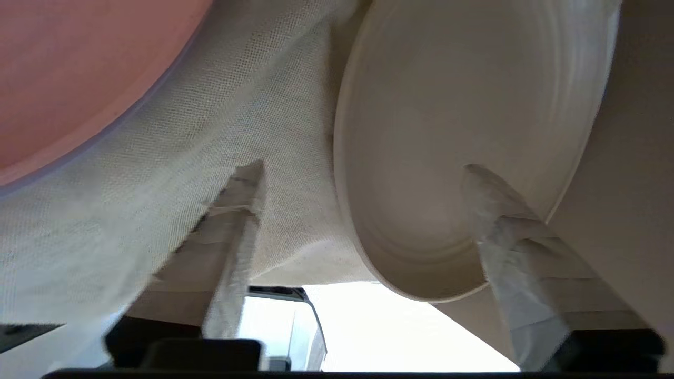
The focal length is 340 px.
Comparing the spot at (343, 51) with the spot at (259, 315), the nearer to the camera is the spot at (343, 51).
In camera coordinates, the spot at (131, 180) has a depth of 100mm.
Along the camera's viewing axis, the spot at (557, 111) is 207mm out.
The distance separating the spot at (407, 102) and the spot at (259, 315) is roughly 395mm.
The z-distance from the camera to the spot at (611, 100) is 260mm.
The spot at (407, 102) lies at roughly 154mm from the camera.
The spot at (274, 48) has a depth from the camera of 105mm.
